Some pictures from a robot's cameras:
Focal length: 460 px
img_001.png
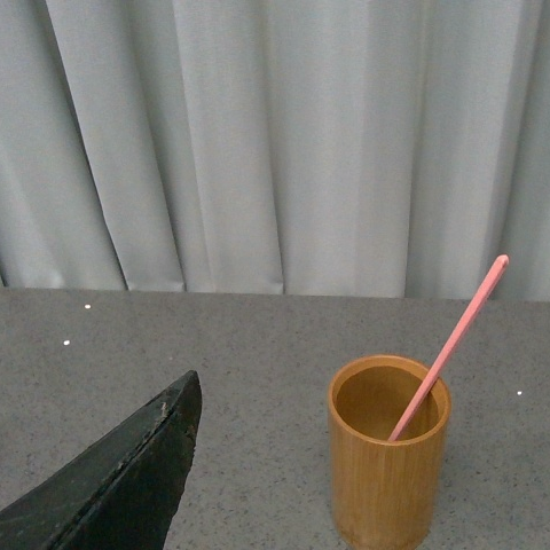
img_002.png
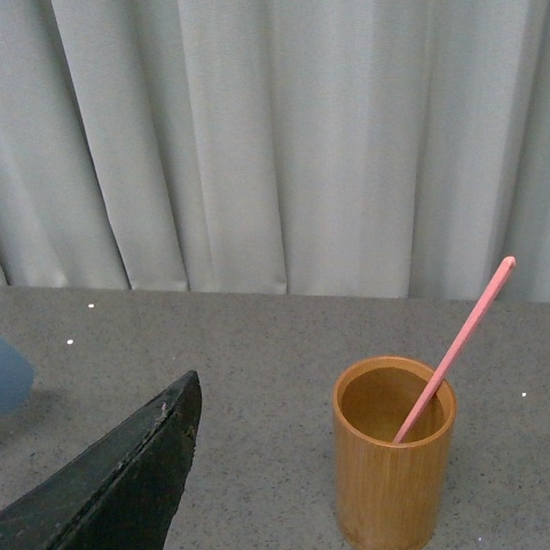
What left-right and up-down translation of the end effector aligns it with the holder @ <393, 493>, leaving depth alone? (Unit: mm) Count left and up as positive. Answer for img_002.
(-25, -198)
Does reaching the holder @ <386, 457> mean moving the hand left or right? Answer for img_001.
right
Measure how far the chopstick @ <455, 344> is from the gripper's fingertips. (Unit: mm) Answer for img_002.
216
